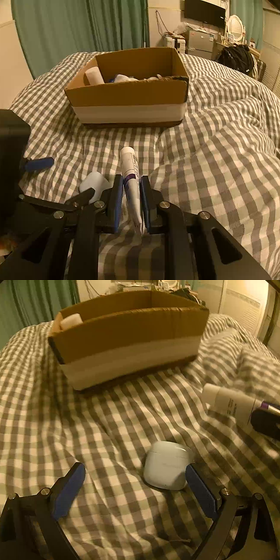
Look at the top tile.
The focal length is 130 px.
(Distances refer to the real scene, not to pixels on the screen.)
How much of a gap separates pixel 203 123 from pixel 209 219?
0.614 ft

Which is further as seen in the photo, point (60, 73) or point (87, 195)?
point (60, 73)

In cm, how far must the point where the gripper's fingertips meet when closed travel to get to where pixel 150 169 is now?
9.1

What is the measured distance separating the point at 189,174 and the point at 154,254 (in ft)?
0.28

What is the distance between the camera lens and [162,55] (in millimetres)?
301

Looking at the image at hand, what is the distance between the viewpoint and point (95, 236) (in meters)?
0.05

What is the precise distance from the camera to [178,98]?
206 mm

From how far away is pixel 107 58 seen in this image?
31.1 cm

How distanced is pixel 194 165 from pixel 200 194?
41 mm

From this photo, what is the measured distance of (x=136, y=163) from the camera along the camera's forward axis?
13.7cm

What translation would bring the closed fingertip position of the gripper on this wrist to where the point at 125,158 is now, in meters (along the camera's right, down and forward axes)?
(-0.008, -0.021, 0.012)

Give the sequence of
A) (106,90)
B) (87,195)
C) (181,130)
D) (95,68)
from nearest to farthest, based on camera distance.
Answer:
1. (87,195)
2. (106,90)
3. (181,130)
4. (95,68)

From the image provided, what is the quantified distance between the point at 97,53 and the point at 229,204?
2.136 feet

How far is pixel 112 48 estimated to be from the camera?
191.3 cm

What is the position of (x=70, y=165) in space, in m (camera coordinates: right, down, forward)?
(-0.126, 0.047, 0.217)

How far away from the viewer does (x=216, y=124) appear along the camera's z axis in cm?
20.5

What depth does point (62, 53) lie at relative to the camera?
0.99m

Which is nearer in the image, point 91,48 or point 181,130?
point 181,130

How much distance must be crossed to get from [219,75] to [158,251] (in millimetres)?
569

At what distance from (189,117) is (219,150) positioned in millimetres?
133

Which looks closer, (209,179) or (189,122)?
(209,179)

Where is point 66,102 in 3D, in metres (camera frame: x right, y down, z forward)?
(-0.195, -0.104, 0.307)

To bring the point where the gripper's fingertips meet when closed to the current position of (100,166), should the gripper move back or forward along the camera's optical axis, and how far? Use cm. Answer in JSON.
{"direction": "forward", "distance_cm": 9.3}

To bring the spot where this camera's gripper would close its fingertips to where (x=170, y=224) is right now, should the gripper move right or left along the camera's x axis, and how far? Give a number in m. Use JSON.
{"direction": "right", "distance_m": 0.024}

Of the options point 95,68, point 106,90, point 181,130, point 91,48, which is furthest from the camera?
point 91,48

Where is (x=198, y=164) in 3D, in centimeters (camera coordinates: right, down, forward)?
(6.5, 2.7, 13.6)

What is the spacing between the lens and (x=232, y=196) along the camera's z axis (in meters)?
0.09
